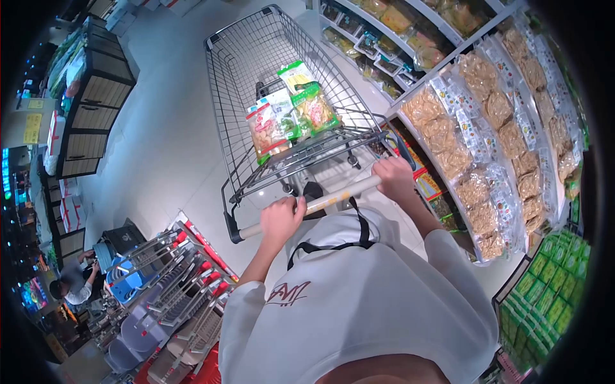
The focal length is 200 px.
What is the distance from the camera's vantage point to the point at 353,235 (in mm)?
462

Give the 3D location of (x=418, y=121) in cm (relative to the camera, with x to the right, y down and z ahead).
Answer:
(39.1, -24.1, 50.6)

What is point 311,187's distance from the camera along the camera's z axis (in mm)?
1240

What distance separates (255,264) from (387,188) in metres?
0.350

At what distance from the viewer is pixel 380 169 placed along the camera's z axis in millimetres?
418

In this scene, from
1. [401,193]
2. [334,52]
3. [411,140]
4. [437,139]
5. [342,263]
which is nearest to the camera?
[342,263]

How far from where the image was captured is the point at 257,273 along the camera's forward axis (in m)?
0.425

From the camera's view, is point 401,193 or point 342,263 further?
point 401,193

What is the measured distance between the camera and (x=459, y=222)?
30.15 inches

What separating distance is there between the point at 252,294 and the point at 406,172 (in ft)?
1.379

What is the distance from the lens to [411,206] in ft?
1.276

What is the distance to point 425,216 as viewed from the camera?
38.0cm

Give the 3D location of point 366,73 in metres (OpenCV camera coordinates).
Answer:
(0.498, -0.874, 1.141)

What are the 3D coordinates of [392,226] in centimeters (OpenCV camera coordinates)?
(28.4, 9.0, 53.1)

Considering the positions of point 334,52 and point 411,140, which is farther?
point 334,52

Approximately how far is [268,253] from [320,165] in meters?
1.003

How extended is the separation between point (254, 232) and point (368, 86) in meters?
1.337

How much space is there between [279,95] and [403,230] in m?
1.188

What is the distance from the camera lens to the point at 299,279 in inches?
12.80

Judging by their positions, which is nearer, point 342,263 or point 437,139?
point 342,263

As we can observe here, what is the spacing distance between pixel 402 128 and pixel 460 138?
0.359 m

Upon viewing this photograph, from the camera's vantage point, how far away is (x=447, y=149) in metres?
0.485

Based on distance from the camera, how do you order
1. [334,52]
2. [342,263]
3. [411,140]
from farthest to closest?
[334,52], [411,140], [342,263]
